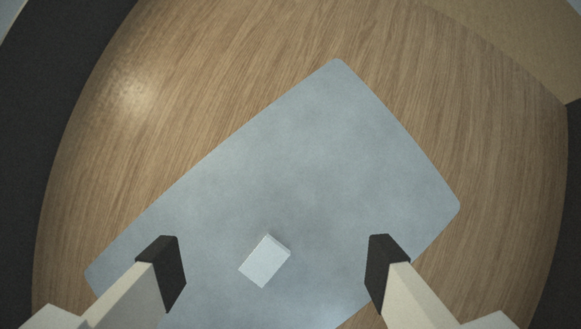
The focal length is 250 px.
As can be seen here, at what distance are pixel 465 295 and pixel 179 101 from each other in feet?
1.925

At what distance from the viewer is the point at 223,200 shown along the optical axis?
35.2cm

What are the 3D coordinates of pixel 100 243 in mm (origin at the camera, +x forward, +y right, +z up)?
(341, -331, -138)

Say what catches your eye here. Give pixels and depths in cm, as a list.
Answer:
- block (264, 260): 31.3 cm

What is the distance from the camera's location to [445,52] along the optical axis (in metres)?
0.391

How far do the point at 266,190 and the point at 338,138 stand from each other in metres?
0.128

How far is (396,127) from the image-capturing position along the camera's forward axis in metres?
0.368

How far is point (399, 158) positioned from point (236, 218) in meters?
0.256

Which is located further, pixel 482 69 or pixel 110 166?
pixel 482 69

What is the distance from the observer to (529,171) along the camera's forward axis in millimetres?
357

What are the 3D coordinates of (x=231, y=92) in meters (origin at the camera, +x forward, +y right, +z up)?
(0.377, -0.091, 0.111)

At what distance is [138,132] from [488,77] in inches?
26.30

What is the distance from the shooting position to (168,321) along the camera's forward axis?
323 mm

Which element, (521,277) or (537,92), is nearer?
(521,277)

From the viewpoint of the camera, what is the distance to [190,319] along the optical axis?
32.5cm

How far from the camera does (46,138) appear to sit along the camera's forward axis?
354mm

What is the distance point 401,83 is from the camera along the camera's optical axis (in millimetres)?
379
